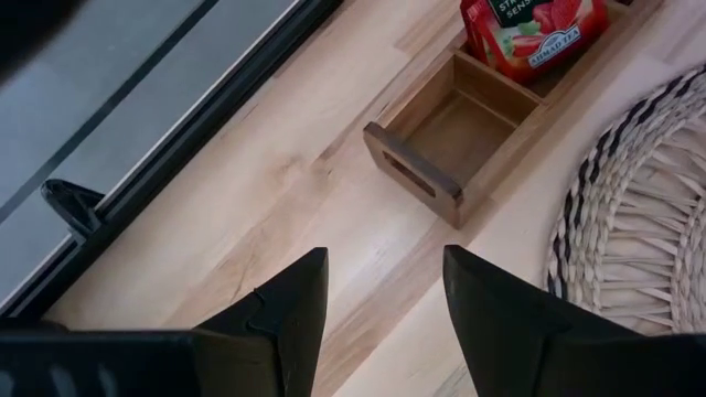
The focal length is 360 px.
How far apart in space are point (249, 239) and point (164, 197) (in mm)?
95

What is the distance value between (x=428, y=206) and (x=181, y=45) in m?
1.677

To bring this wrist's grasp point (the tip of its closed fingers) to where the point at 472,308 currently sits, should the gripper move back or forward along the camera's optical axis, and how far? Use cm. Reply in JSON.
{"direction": "back", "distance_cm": 2.5}

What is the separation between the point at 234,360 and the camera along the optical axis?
4.4cm

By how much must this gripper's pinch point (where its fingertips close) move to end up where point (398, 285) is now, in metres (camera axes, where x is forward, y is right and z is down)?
(0.132, 0.019, 0.037)

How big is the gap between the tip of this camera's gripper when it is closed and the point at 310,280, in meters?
0.035

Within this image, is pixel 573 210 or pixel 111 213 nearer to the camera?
pixel 573 210

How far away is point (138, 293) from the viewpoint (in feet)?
0.945

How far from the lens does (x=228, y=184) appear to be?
29.8cm

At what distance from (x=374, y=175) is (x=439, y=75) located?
0.274 feet

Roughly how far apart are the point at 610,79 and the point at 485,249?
0.492ft

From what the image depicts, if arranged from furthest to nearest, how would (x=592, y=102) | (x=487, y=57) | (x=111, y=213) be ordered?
1. (x=111, y=213)
2. (x=592, y=102)
3. (x=487, y=57)

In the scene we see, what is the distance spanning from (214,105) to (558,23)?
0.262m

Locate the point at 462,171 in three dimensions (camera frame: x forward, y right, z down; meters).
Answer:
(0.246, 0.074, -0.021)

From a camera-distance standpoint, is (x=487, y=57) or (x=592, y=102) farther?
(x=592, y=102)

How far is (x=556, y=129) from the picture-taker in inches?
9.72

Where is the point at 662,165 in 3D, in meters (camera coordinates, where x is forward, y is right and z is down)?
(0.220, 0.191, -0.022)

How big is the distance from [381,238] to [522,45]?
15.3 cm

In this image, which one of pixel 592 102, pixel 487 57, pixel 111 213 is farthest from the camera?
pixel 111 213

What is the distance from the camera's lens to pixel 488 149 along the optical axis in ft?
0.809

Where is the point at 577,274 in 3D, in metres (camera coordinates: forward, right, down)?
(0.214, 0.134, 0.044)

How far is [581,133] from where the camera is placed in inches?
9.53

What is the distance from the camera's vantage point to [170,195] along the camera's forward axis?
30.9 cm

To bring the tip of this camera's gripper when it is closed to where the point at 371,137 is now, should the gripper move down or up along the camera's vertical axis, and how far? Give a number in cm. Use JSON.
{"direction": "up", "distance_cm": 5.7}

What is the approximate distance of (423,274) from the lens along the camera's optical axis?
9.45 inches

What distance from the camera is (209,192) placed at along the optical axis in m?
0.301
